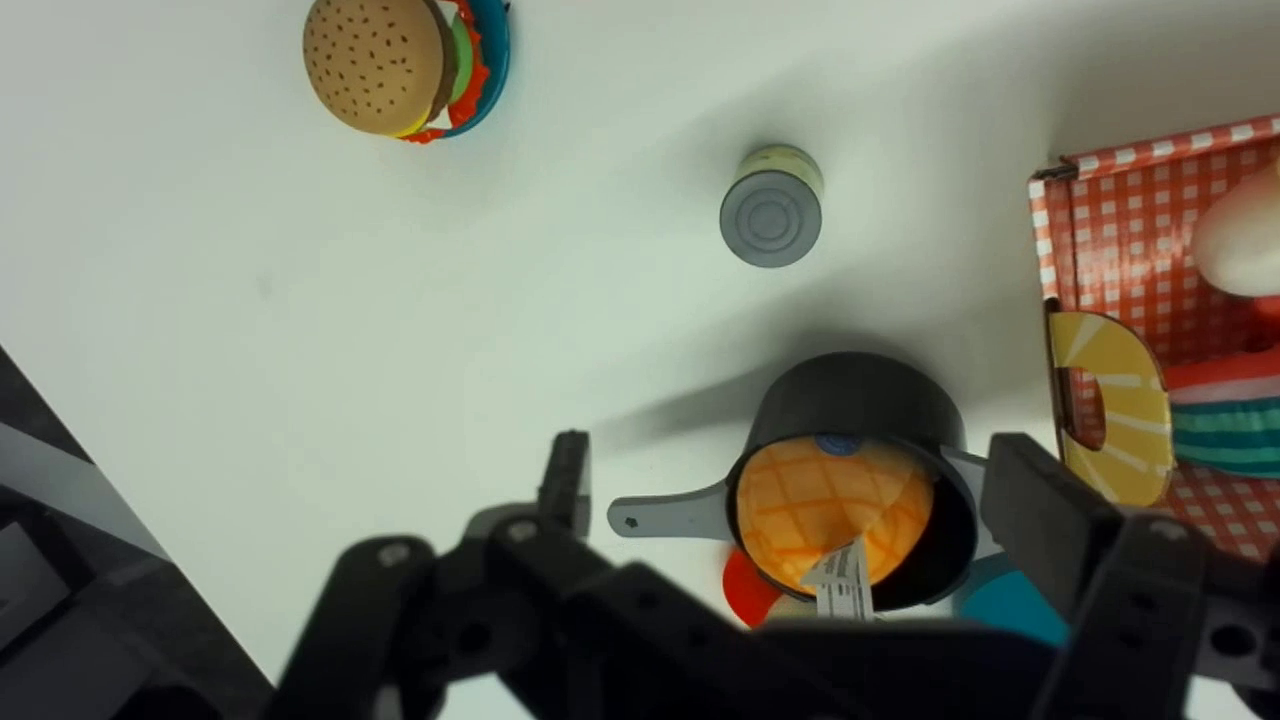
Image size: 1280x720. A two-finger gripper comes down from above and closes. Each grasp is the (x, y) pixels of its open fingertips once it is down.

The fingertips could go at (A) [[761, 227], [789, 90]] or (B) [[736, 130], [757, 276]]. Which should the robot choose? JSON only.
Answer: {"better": "B", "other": "finger_hits_object"}

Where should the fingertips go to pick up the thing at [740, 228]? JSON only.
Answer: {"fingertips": [[706, 187], [844, 218]]}

